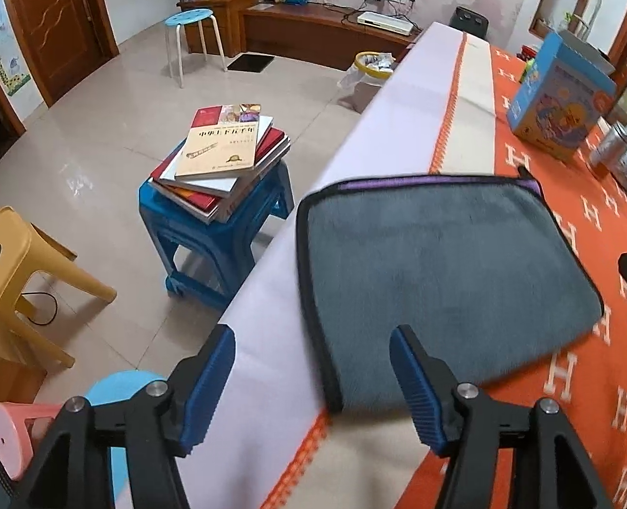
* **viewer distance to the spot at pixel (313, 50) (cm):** 169.9
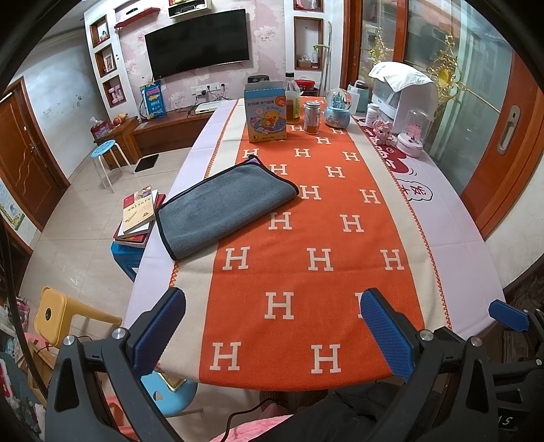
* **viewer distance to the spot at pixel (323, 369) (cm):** 25.3
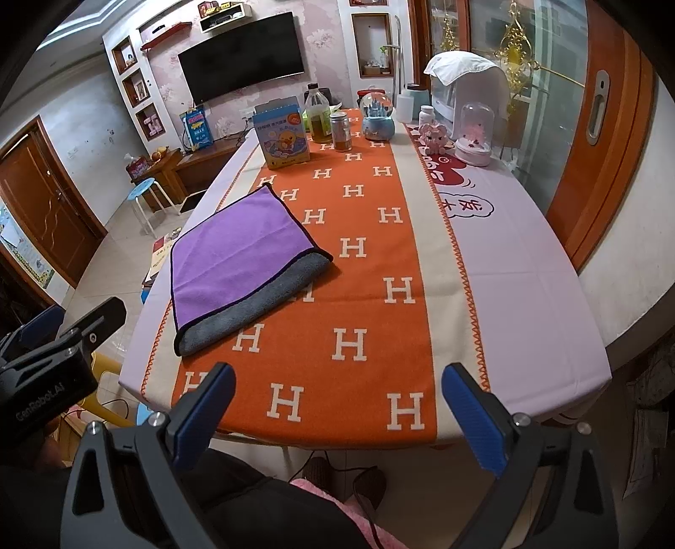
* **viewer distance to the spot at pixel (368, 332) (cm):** 34.5
